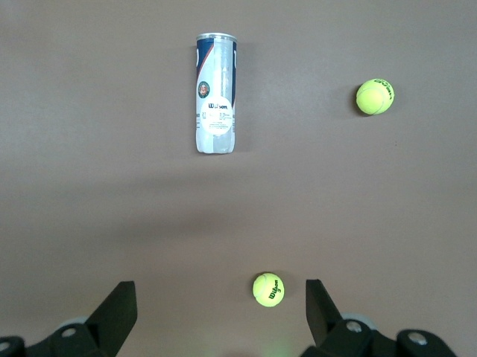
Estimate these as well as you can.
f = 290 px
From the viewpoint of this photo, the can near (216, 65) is 51.6 centimeters away.
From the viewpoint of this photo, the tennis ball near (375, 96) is 53.5 centimeters away.
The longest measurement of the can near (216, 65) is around 21.2 centimeters.
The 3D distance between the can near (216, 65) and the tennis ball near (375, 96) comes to 30.0 centimeters.
